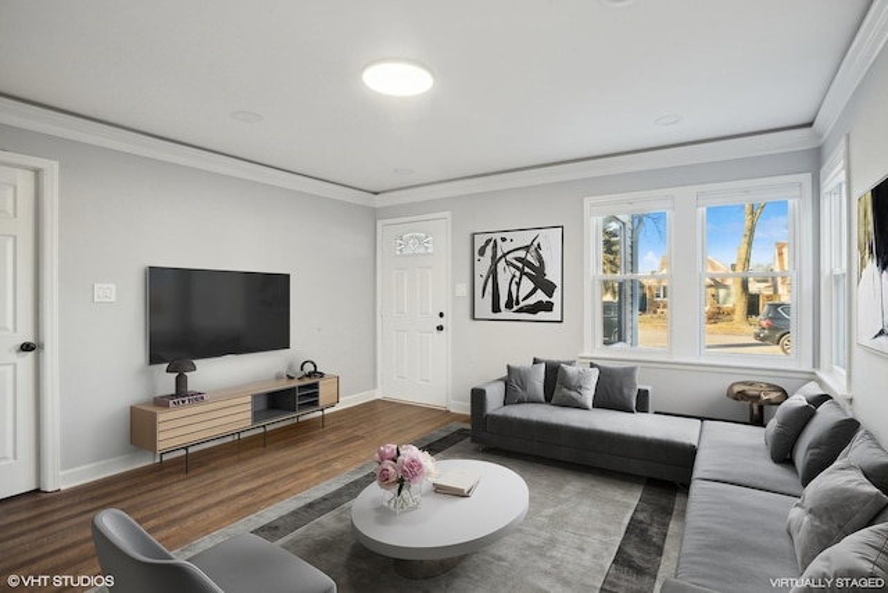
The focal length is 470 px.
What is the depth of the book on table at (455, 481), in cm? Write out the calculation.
Edges: (433, 478), (477, 485)
True span ≈ 23.2 cm
Apparent span = √((477 - 433)² + (485 - 478)²) = 45 px
Depth = focal length · true span / apparent span = 470 · 23.2 / 45 = 242.3 cm
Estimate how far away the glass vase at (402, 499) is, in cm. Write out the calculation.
Edges: (383, 499), (421, 499)
True span ≈ 18.0 cm
Apparent span = 421 - 383 = 38 px
Depth = focal length · true span / apparent span = 470 · 18.0 / 38 = 222.6 cm
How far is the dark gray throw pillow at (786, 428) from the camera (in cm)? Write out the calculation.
Edges: (804, 397), (770, 458)
True span ≈ 38.1 cm
Apparent span = √((804 - 770)² + (458 - 397)²) = 70 px
Depth = focal length · true span / apparent span = 470 · 38.1 / 70 = 255.8 cm
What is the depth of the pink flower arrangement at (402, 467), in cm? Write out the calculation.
Edges: (375, 469), (435, 469)
True span ≈ 27.7 cm
Apparent span = 435 - 375 = 60 px
Depth = focal length · true span / apparent span = 470 · 27.7 / 60 = 217.0 cm
